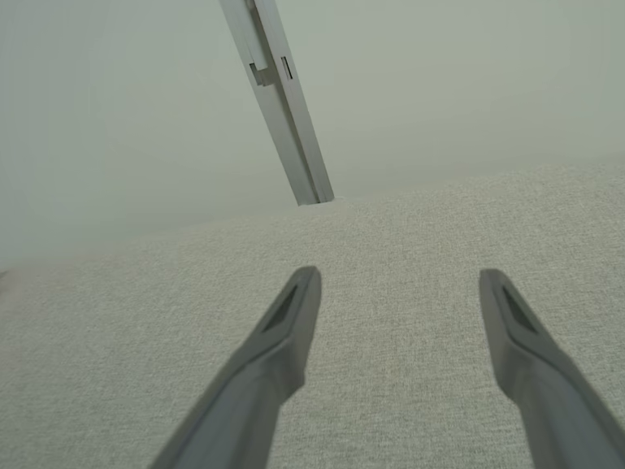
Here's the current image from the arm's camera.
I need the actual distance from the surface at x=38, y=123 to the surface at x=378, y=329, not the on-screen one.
approximately 82.8 centimeters
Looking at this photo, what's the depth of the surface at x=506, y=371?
approximately 7.8 centimeters
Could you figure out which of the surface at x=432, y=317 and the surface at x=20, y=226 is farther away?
the surface at x=20, y=226
